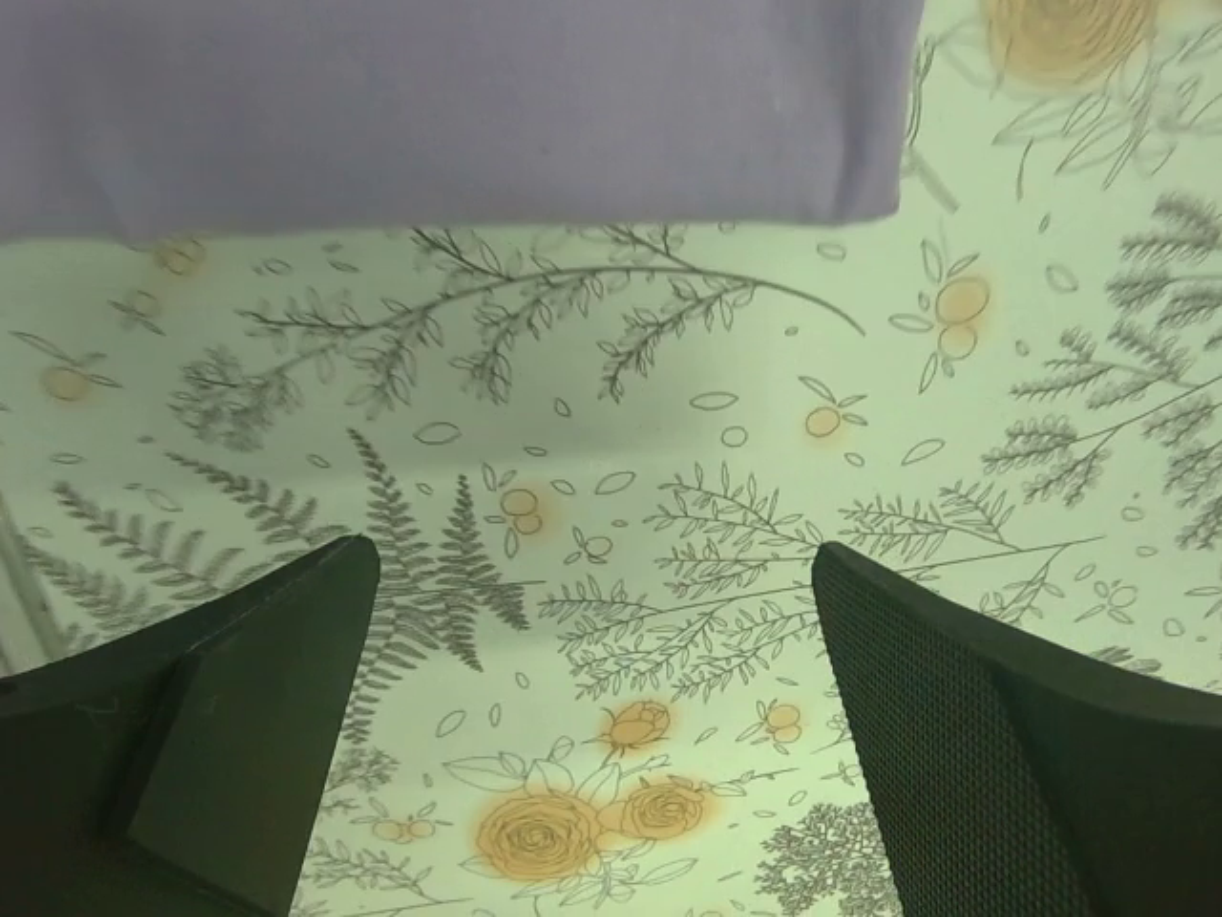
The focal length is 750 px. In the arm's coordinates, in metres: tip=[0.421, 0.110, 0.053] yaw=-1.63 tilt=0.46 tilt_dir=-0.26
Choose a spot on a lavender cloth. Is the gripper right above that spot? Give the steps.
Lavender cloth: at (159, 115)
Going straight down, the gripper lands at: (574, 469)
Offset right in the image ~ -0.082 m
Offset up in the image ~ 0.080 m
Image right, in the arm's axes = (cos(yaw), sin(yaw)) = (cos(-1.63), sin(-1.63)) = (-0.059, -0.998)
Image up, in the arm's axes = (-sin(yaw), cos(yaw)) = (0.998, -0.059)
Move = offset right * image right + offset up * image up = -0.082 * (-0.059, -0.998) + 0.080 * (0.998, -0.059) = (0.085, 0.077) m
Goal = tip + move = (0.421, 0.110) + (0.085, 0.077) = (0.506, 0.187) m
Distance to move = sqrt(0.085**2 + 0.077**2) = 0.115 m
Lined up (within 0.02 m)? 0.115 >= 0.02, so no
